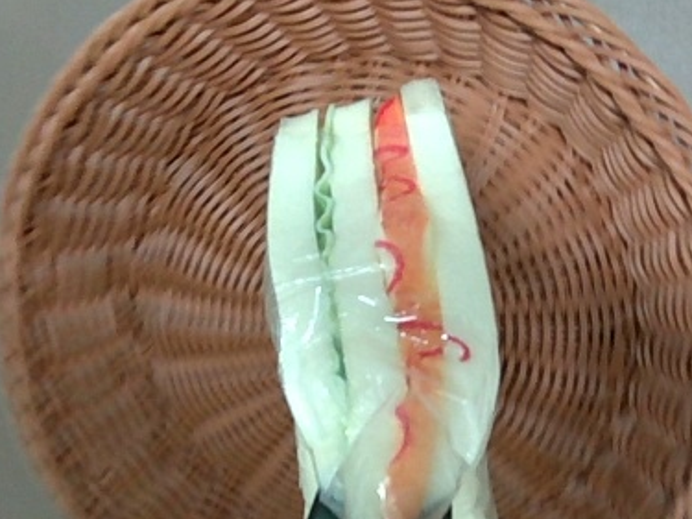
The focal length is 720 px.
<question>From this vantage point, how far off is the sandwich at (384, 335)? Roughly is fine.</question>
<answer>~0.16m</answer>
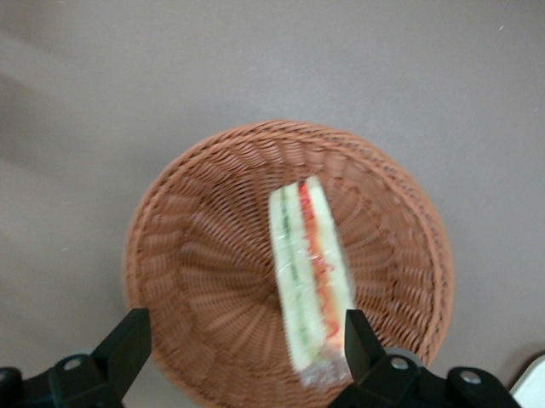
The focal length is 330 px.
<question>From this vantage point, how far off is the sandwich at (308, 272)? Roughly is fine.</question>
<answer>~0.24m</answer>
